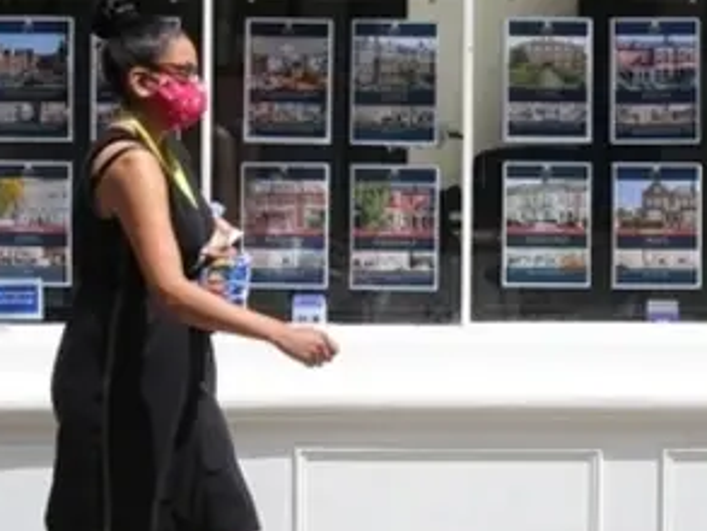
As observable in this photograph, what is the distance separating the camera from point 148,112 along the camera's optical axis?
5893 mm

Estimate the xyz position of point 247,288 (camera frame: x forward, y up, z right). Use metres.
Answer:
(6.96, -0.06, -0.30)

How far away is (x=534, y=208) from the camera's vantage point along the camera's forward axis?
22.8ft

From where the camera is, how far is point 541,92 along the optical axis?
6.93 metres

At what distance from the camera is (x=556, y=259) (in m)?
6.94

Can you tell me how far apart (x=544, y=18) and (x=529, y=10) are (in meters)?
0.05

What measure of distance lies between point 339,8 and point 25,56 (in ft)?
2.92

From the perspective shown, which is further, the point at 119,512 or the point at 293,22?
the point at 293,22

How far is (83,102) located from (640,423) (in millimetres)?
1803

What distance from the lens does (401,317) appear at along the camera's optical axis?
22.7 feet

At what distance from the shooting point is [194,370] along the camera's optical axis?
593cm

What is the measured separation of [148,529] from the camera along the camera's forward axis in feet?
19.2

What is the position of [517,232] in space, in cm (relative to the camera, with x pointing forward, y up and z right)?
(693, 9, 46)

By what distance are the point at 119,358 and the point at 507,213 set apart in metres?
1.50

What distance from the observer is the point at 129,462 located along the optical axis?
585 centimetres

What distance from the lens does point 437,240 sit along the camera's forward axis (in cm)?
694

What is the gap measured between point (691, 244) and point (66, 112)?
180cm

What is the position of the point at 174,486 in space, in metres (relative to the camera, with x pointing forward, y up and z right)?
(5.88, -0.52, -0.42)

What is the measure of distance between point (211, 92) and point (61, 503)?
59.0 inches
